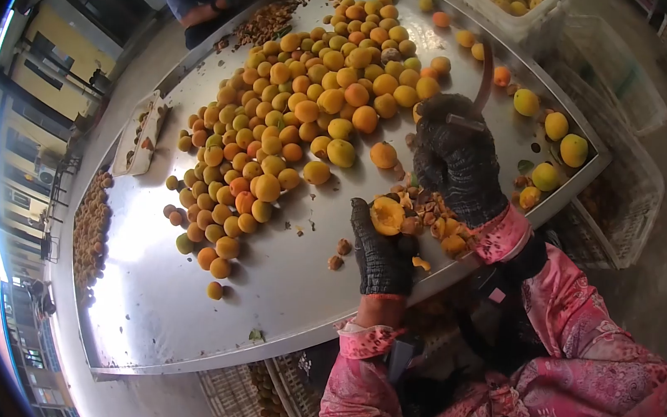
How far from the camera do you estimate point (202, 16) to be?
0.64 metres

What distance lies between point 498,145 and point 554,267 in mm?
232

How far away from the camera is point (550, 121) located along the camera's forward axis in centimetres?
29.5

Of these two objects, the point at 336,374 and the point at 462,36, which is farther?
the point at 462,36

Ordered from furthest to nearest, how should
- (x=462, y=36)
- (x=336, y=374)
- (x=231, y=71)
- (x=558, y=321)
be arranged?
(x=231, y=71), (x=462, y=36), (x=336, y=374), (x=558, y=321)

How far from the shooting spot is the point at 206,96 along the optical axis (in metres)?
0.67

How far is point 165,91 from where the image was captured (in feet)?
2.56

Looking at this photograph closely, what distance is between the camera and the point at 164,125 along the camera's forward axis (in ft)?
2.41

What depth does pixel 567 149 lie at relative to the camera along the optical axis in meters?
0.27

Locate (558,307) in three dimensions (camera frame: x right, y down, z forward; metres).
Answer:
(0.254, 0.124, 0.193)

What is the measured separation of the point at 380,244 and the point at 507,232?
5.66 inches

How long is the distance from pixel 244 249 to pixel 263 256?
5.6cm

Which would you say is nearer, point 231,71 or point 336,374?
point 336,374

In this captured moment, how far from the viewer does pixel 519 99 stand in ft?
1.06

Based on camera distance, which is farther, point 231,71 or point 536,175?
point 231,71

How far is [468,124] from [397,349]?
0.800 feet

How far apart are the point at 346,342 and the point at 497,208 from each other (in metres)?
0.23

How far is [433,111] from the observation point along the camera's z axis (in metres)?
0.19

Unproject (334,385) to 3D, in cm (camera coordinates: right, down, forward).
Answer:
(-0.5, 23.2, 27.8)

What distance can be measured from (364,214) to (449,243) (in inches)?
5.30

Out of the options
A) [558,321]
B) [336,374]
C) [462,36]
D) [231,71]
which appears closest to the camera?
[558,321]

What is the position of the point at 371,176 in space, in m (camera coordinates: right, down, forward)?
(0.070, -0.059, 0.469)

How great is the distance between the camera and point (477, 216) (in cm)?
22.5
